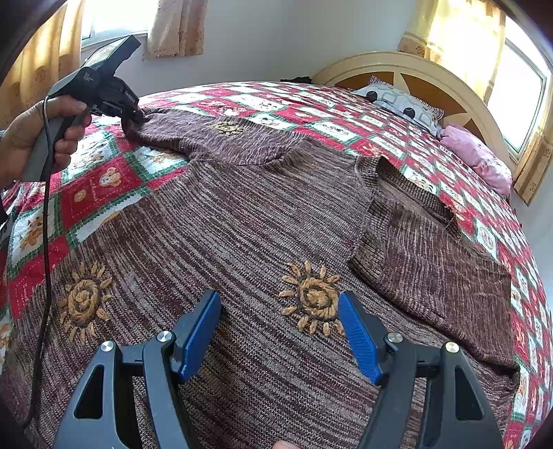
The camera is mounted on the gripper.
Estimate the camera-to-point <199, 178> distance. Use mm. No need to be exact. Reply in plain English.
Point <199, 178> sits about 190 mm away.
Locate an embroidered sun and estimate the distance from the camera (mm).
<316, 298>, 128 mm
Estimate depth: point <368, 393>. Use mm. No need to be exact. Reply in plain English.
85 mm.
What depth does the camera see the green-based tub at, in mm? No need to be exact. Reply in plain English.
This image doesn't seem to have a green-based tub in it.
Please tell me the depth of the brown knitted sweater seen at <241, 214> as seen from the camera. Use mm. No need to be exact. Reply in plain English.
Maybe 170 mm.
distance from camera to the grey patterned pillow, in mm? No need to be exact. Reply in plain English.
The camera is 1022 mm from the grey patterned pillow.
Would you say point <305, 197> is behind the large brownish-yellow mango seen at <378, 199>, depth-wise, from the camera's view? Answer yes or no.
I don't see a large brownish-yellow mango.
